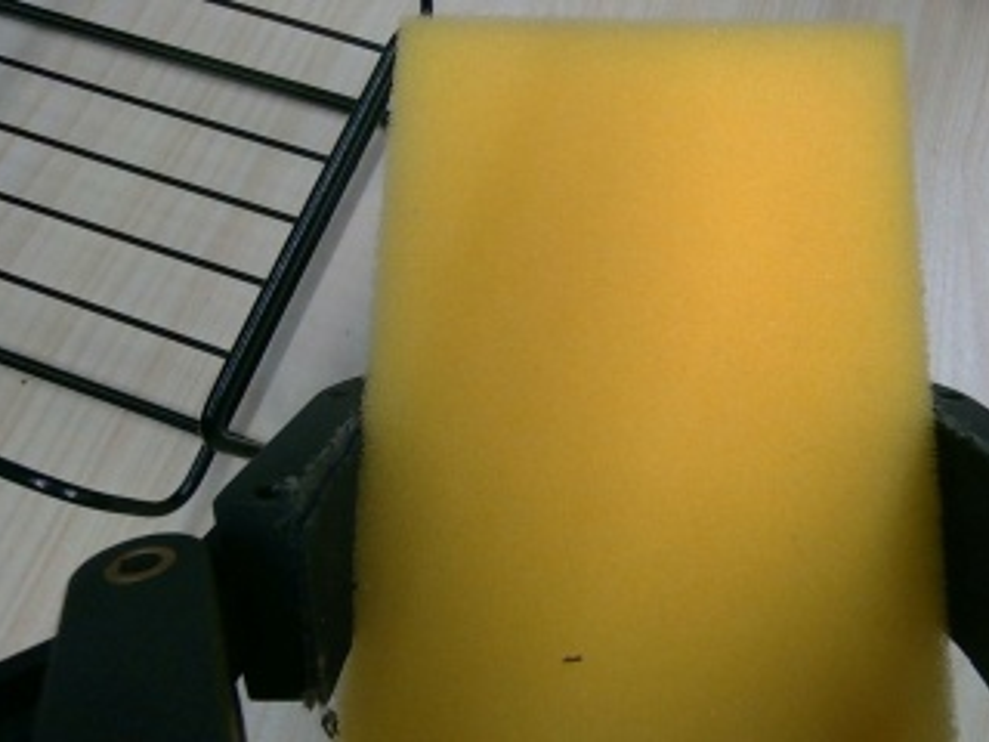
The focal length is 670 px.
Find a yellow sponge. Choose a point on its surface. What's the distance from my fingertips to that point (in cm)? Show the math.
Where the fingertips would meet: at (632, 415), depth ≈ 11.4 cm
Yellow sponge: at (650, 530), depth ≈ 7.6 cm
Forward = object depth - fingertip depth = 7.6 - 11.4 = -3.8 cm
Right of the fingertips ≈ -0.1 cm
Down from the fingertips ≈ 1.0 cm
Straight-line distance = √(forward² + right² + down²) = √((-3.8)² + (-0.1)² + 1.0²) = 3.9 cm
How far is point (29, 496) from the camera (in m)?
0.17
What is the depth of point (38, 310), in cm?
18.9
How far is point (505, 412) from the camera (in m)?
0.08
